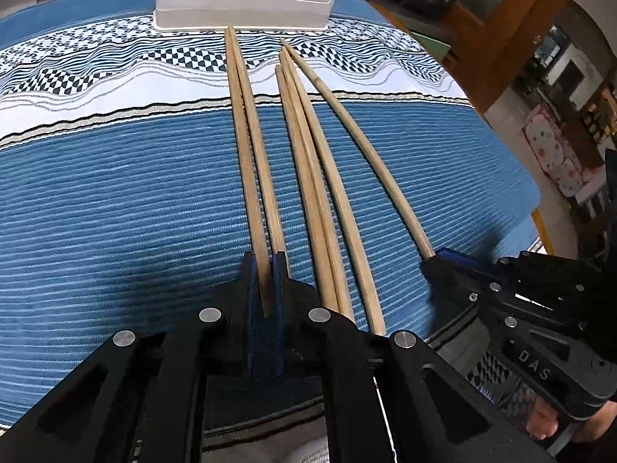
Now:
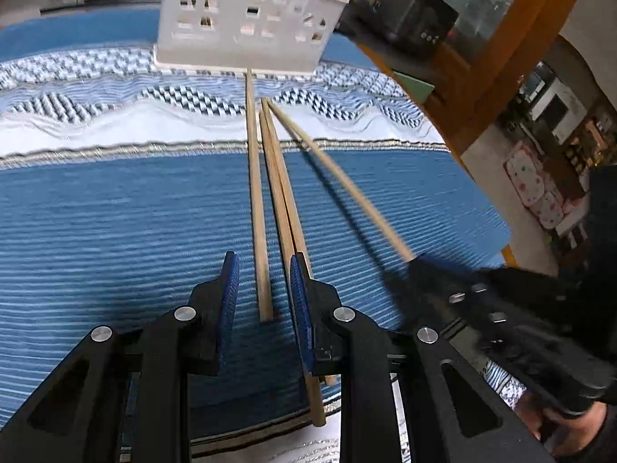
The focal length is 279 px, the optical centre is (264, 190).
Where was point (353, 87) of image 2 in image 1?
[368, 41]
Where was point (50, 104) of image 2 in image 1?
[46, 80]
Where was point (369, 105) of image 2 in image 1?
[387, 58]
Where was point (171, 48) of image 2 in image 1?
[171, 10]
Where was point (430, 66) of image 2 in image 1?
[444, 26]
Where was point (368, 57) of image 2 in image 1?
[381, 14]
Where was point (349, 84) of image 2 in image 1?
[363, 39]
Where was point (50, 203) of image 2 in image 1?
[46, 179]
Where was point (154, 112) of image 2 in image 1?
[156, 74]
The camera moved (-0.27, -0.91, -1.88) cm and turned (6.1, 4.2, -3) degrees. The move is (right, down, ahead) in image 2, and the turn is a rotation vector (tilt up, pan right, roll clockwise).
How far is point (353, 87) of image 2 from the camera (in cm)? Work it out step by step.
In image 1: (368, 41)
Lens distortion: too large to triangulate
Depth by eye ≈ 32.7 cm
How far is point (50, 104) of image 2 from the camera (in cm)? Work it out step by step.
In image 1: (46, 80)
Lens distortion: too large to triangulate
Depth by eye ≈ 17.8 cm
